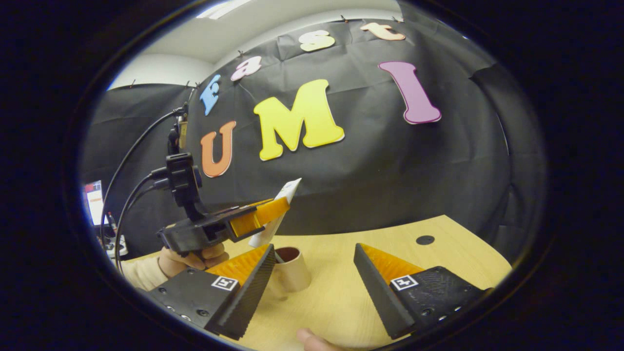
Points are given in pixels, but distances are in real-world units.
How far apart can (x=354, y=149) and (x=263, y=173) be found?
367 millimetres

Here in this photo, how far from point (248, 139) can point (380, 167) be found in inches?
21.86

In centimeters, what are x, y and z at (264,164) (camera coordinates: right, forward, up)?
(-19.7, 61.1, 7.4)

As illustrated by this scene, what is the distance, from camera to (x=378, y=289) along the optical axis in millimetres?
70

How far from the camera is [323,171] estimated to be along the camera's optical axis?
520 mm

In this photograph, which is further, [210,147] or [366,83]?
[210,147]

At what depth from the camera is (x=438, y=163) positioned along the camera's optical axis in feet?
1.263

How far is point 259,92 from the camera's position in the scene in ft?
2.008

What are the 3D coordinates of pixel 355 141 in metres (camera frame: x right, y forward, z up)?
(0.135, 0.477, 0.142)

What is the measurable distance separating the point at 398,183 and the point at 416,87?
399 mm

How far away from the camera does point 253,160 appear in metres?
0.632

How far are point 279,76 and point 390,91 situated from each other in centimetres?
50.1

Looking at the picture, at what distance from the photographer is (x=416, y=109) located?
37.6cm

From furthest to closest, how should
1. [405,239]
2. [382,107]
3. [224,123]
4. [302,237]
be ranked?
[224,123] > [302,237] > [382,107] > [405,239]

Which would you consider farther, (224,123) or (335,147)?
(224,123)

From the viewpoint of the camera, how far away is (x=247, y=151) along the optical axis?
2.107ft

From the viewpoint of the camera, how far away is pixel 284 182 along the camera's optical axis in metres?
0.575

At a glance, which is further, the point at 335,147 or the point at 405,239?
the point at 335,147

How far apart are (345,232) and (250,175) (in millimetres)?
463

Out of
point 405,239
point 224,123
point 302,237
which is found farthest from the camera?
point 224,123

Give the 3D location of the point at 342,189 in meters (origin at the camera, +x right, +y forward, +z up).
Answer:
(0.097, 0.504, -0.037)

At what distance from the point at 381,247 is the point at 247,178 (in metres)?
0.590

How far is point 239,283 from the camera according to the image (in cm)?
6.7
